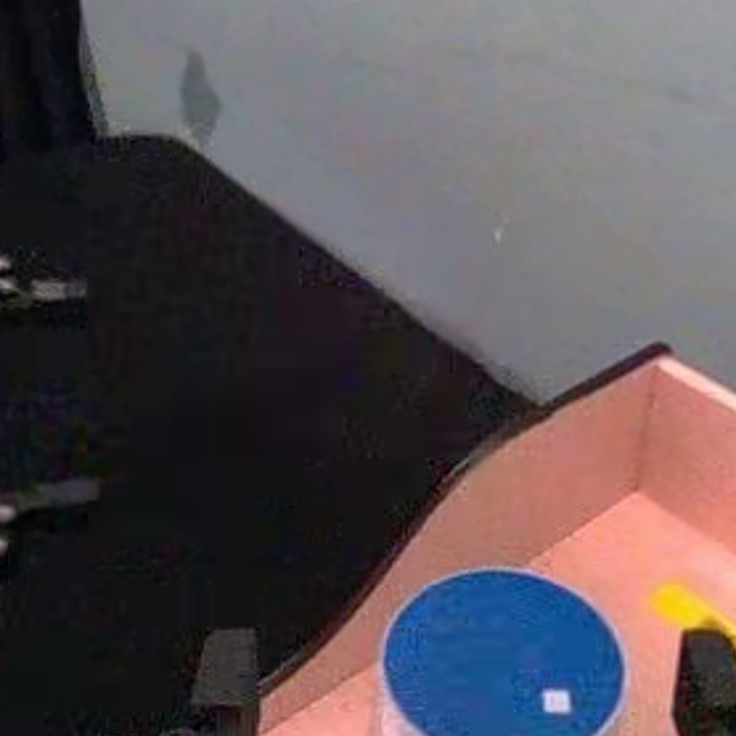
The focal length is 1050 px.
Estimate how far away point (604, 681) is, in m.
0.21
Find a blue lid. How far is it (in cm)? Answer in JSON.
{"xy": [506, 668], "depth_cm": 21.0}
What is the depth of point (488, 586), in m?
0.23
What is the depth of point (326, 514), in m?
0.47
